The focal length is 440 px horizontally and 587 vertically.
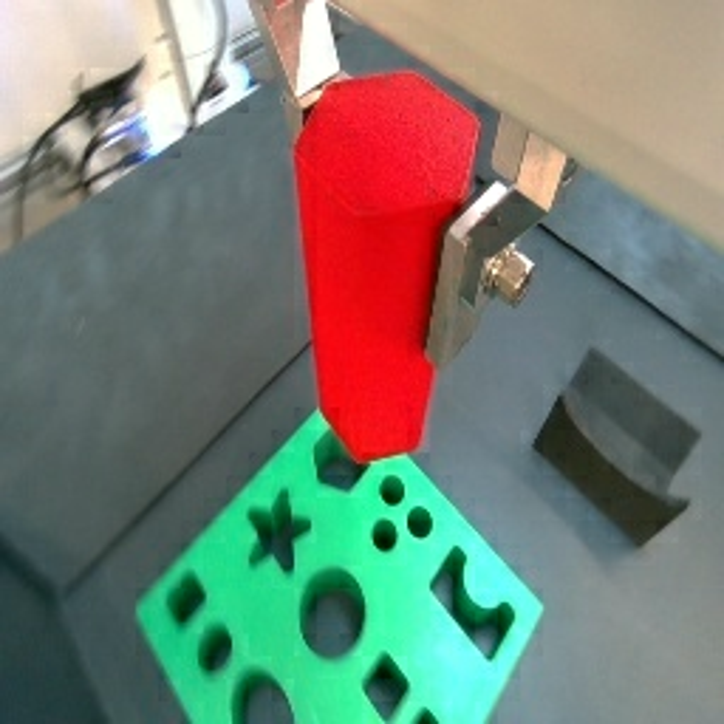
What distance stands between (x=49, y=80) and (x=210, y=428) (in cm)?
55.4

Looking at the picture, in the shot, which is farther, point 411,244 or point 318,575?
point 318,575

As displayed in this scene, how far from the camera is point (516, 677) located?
1.218ft

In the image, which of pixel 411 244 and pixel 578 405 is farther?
pixel 578 405

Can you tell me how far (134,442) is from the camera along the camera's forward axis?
421mm

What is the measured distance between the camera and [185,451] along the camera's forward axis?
0.449 m

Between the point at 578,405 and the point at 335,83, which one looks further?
the point at 578,405

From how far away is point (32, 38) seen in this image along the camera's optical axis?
2.149ft

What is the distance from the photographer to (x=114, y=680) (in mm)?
369

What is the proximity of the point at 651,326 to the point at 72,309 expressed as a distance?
650 millimetres

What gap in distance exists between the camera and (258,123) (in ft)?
1.685

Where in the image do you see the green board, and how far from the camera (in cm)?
(298,456), 40.6 cm

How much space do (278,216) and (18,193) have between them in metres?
0.438

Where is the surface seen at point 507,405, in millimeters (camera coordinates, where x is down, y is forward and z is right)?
(34, 491, 171)

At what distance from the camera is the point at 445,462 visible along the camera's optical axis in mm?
460

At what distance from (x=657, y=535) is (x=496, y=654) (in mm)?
210

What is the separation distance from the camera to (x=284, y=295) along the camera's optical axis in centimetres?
50.1

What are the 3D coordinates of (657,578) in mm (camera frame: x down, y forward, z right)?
(149, 407, 282)
